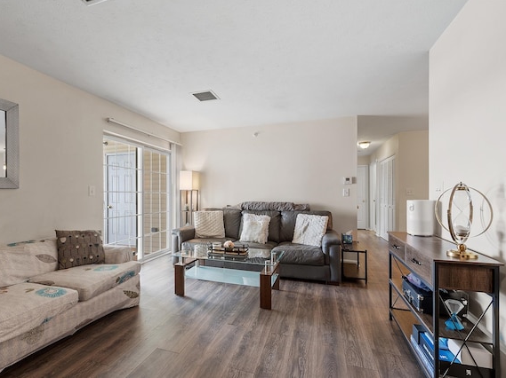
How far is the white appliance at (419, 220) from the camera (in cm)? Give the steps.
Opposite edges: (421, 199), (421, 236)
Real size ≈ 28.5 cm
Apparent size = 236 - 199 = 37 px
Focal length ≈ 250 px
Depth = focal length * real size / apparent size = 250 * 28.5 / 37 = 192.6 cm
